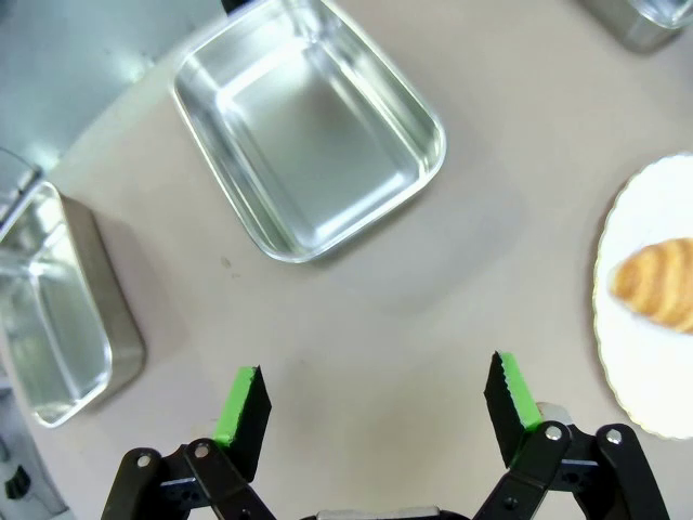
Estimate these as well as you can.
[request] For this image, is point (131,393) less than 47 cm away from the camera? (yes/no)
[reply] yes
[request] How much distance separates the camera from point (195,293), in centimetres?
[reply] Depth: 28.2 cm.
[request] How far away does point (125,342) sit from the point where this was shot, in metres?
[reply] That's 0.261 m.
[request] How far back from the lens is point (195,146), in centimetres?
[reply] About 29.4 cm.
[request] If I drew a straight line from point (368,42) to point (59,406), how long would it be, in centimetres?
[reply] Around 37.7 cm, point to point.
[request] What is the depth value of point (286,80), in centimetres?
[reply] Maybe 27.9 cm.
